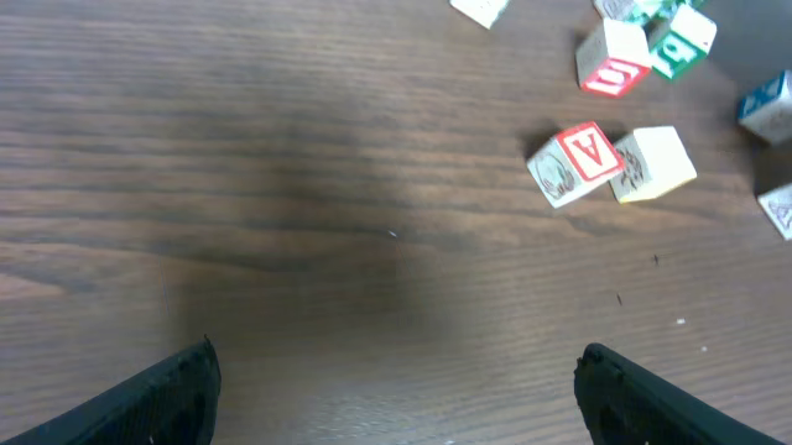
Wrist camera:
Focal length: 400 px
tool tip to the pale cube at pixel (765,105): 32.4 cm
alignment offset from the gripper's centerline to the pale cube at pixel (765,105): 24.8 cm right / 2.5 cm up
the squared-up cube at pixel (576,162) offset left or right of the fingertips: 8.8 cm right
